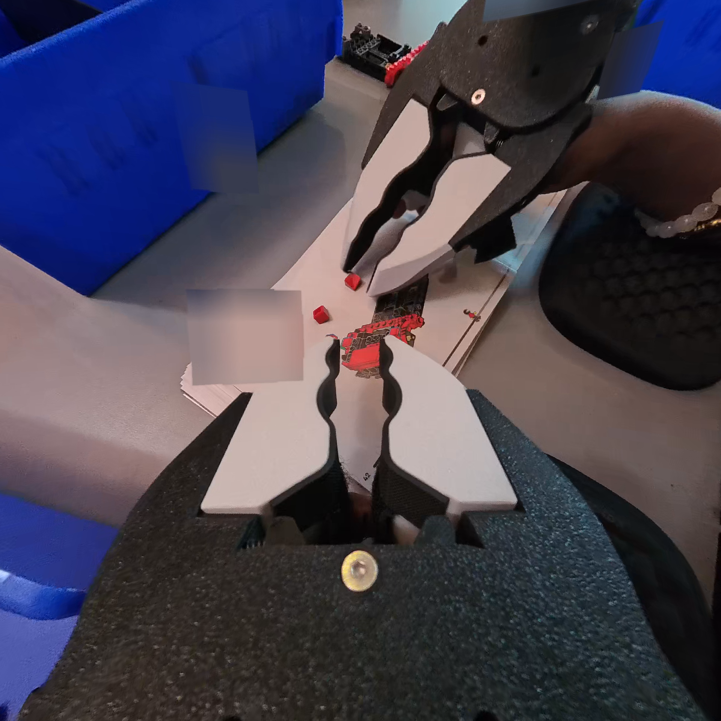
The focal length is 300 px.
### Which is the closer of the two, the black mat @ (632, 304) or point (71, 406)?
point (71, 406)

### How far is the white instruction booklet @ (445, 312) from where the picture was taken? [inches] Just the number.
7.8

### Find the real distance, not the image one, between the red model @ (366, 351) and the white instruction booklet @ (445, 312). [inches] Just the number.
2.3

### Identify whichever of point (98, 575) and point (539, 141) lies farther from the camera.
point (539, 141)

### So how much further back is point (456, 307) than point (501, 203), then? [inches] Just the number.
2.3

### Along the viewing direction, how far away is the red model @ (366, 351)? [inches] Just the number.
7.3

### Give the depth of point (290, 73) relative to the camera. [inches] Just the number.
9.0

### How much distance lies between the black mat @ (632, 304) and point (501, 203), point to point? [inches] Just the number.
5.0

